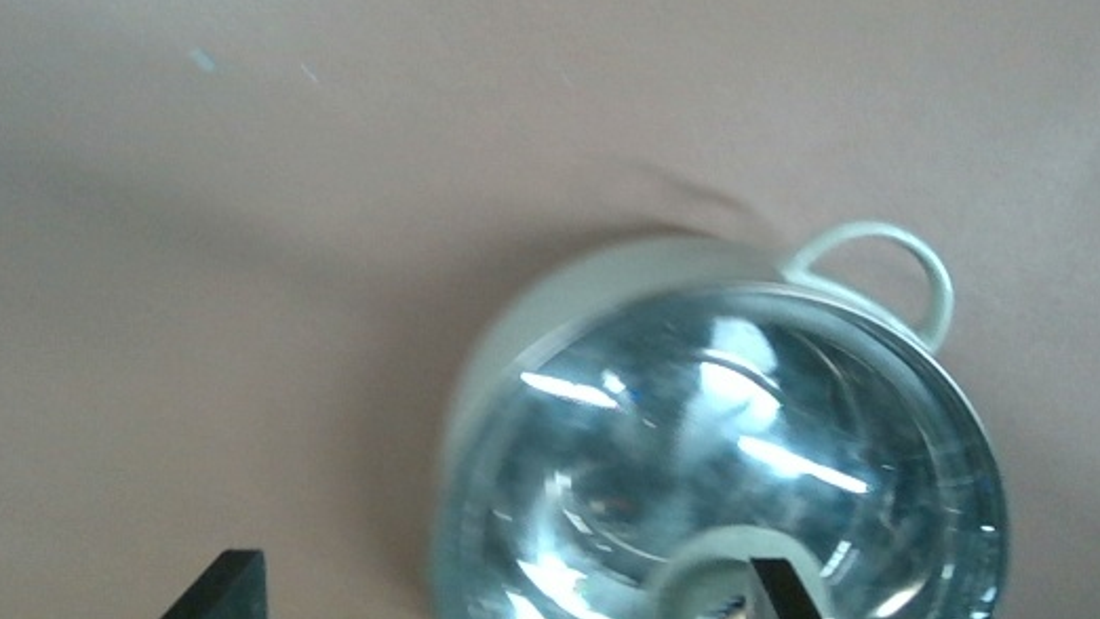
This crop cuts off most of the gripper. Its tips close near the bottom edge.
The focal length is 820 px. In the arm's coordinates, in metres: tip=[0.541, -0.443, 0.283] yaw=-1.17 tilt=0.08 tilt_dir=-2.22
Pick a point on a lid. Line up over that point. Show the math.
Lid: pixel (681, 417)
Where the gripper would land: (516, 387)
Offset right in the picture: about 0.082 m
Offset up in the picture: about -0.043 m
Picture right, in the arm's axes = (cos(yaw), sin(yaw)) = (cos(-1.17), sin(-1.17)) = (0.390, -0.921)
Picture up, in the arm's axes = (-sin(yaw), cos(yaw)) = (0.921, 0.390)
Move = offset right * picture right + offset up * picture up = 0.082 * (0.390, -0.921) + (-0.043) * (0.921, 0.390) = (-0.008, -0.092) m
New position = tip + move = (0.541, -0.443) + (-0.008, -0.092) = (0.533, -0.535) m
Distance to move = sqrt((-0.008)^2 + (-0.092)^2) = 0.092 m
Lined up to begin with (within 0.02 m)? 0.092 >= 0.02, so no
